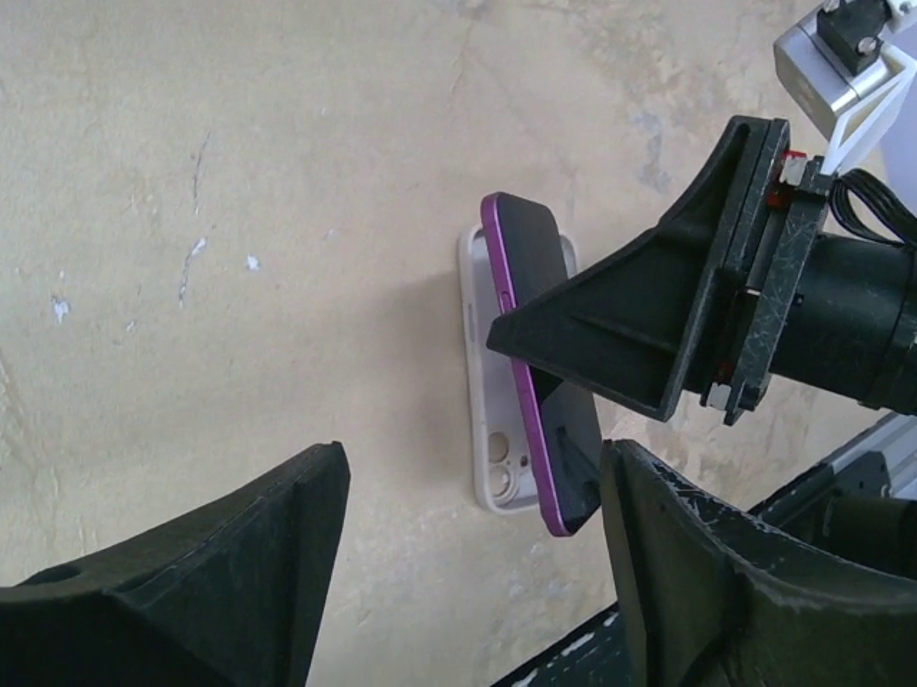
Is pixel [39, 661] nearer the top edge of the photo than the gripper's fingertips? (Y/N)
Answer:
N
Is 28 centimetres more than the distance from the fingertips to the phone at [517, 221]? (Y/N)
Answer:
Y
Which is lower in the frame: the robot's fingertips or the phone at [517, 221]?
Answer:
the robot's fingertips
